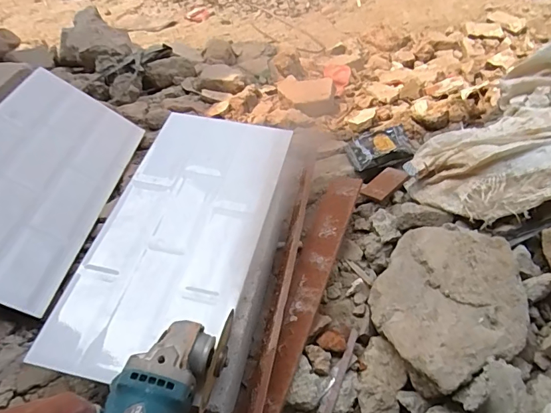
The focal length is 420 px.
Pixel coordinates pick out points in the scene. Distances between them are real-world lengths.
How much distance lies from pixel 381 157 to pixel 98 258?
461mm

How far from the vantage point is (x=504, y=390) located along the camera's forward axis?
38.5 cm

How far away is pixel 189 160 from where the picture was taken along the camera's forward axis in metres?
0.621

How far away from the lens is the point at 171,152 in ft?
2.077

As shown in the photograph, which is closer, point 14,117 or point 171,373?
point 171,373

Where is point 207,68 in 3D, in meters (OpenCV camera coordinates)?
(-0.173, -0.351, 1.085)

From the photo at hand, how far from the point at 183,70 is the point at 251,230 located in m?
0.668

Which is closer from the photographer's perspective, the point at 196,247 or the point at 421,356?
the point at 421,356

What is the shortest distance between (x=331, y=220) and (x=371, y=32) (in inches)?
33.37

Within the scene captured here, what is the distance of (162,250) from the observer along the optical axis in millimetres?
534

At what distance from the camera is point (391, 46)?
1.195 meters

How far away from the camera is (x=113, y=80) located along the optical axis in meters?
0.993

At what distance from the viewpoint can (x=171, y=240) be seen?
1.779 ft

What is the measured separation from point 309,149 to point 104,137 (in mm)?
355

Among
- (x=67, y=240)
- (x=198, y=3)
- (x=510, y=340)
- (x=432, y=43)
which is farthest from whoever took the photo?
(x=198, y=3)

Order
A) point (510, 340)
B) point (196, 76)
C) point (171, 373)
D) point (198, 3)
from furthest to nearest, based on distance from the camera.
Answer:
1. point (198, 3)
2. point (196, 76)
3. point (510, 340)
4. point (171, 373)

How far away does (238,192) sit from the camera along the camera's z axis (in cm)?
57.9

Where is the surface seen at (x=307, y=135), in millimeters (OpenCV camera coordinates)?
(62, -138, 818)

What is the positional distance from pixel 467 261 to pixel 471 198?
0.108 meters

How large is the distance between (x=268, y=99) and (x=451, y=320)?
70.2cm

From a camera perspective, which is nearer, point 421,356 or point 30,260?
point 421,356

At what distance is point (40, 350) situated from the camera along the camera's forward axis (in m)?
0.461

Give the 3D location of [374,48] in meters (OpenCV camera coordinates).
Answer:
(0.282, -0.449, 1.195)
